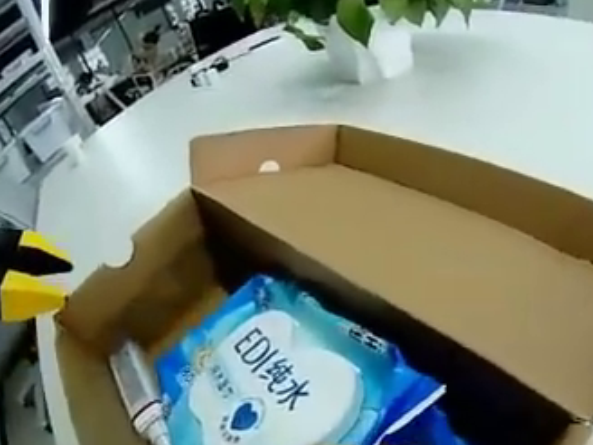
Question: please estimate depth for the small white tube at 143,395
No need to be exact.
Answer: 23 cm

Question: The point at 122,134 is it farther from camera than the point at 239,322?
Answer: yes

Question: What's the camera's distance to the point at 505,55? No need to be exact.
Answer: 53 cm

